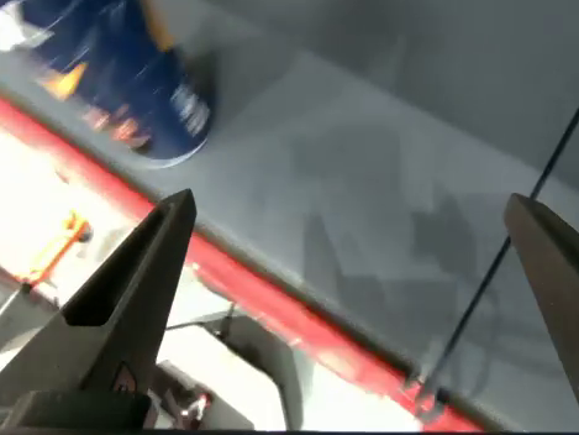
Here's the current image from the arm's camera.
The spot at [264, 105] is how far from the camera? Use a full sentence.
The z-distance from the camera to the spot at [264, 105] is 11.2 in.
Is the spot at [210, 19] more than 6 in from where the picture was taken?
yes
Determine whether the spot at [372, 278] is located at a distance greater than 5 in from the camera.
yes
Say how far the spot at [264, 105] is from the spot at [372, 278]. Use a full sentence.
Measured point to point, the spot at [264, 105] and the spot at [372, 278] are 5.6 in apart.
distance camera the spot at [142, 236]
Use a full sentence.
The spot at [142, 236] has a depth from the camera of 4.0 in.
